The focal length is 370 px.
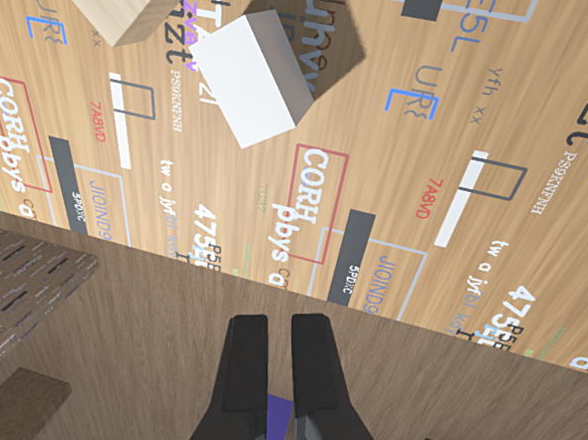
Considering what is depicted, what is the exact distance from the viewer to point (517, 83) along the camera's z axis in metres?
0.21

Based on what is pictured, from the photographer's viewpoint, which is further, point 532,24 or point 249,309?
point 249,309

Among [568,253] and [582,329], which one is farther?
[582,329]

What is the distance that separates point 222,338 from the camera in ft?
5.89

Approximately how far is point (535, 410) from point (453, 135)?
1.80 metres

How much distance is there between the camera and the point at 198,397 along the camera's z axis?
2.13 meters

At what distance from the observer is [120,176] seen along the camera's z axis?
31.0cm

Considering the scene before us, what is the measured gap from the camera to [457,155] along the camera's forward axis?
23.7 cm

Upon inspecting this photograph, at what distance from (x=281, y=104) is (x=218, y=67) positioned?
0.04 metres

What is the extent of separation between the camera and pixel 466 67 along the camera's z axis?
0.689 feet

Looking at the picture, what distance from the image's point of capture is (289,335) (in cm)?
167.0

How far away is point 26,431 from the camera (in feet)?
7.04

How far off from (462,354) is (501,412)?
0.38 m

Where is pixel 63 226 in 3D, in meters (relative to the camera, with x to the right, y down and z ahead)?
(-0.222, 0.006, 0.358)

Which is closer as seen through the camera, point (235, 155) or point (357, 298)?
point (235, 155)

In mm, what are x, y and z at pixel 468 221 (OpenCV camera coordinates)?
(120, 1, 258)

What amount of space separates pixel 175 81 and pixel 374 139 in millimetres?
140
